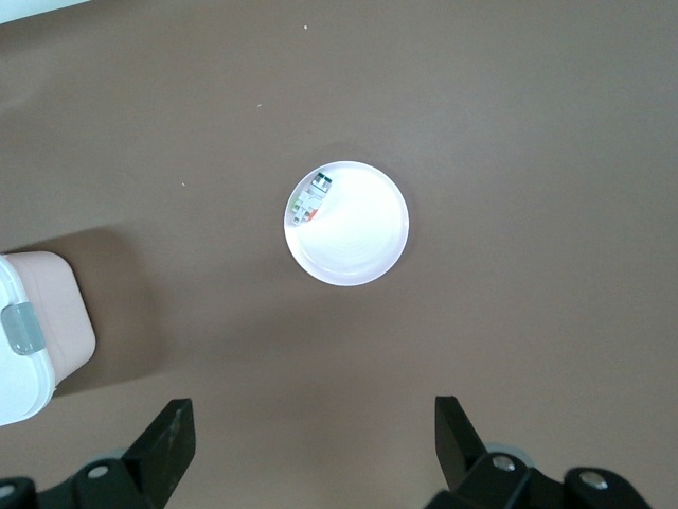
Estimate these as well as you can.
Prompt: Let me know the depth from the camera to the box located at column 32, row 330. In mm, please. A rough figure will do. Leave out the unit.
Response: 518

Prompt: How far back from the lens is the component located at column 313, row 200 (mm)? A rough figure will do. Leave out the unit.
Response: 587

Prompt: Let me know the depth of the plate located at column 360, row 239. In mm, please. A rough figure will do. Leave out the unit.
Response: 620

